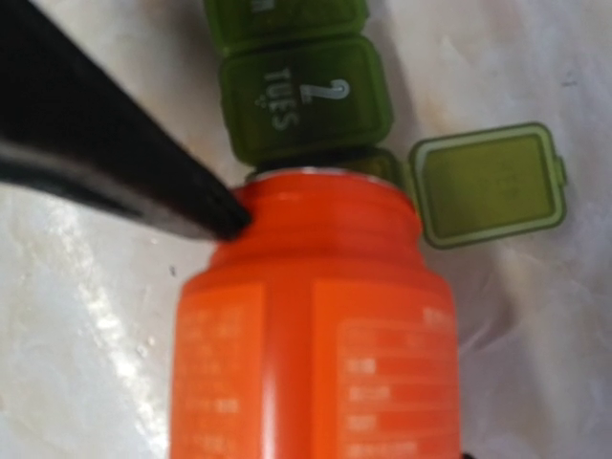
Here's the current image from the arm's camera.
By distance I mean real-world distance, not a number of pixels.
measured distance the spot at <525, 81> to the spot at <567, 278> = 64 mm
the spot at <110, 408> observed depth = 140 mm
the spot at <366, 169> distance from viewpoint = 120 mm
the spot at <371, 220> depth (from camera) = 79 mm
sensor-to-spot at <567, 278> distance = 143 mm
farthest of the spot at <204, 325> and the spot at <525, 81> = the spot at <525, 81>
